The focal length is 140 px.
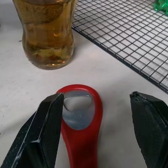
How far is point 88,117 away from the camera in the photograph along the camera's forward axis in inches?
4.65

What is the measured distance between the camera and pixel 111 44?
187mm

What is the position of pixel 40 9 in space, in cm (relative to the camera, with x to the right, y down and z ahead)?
(-3.4, -5.8, 10.6)

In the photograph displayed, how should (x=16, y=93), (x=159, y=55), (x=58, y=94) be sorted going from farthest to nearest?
1. (x=159, y=55)
2. (x=16, y=93)
3. (x=58, y=94)

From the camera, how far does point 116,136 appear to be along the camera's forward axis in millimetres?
109

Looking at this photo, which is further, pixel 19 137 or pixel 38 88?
pixel 38 88

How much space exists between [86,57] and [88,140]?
0.10 meters

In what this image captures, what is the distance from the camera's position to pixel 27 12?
0.357ft

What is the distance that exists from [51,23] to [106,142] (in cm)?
10.8

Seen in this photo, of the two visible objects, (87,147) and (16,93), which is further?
(16,93)

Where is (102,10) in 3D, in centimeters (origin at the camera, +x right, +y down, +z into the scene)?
(3.3, -12.9, 24.1)

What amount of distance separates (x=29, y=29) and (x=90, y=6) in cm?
16.7

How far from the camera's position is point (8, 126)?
0.11 m

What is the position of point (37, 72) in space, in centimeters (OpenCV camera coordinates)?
(-5.1, -1.2, 14.9)

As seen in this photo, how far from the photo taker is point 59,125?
9.1cm

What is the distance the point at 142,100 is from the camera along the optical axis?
0.08 meters

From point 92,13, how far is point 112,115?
7.36 inches

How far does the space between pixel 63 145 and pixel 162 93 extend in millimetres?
113

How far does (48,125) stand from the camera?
0.07 m

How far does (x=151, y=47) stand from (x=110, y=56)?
6.7cm

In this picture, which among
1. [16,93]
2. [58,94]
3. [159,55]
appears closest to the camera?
[58,94]

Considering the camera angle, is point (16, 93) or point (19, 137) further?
point (16, 93)

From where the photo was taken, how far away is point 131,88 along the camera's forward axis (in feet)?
0.47
